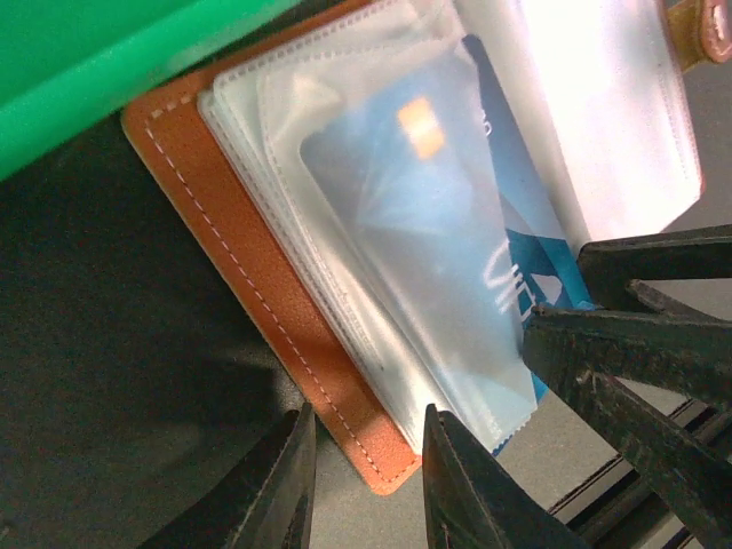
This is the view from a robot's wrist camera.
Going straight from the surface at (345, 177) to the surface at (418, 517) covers 95mm.
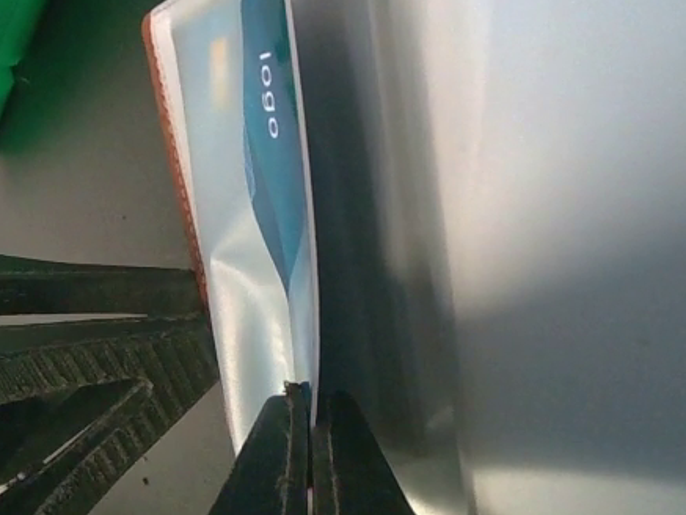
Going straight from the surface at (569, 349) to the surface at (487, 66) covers 36mm.
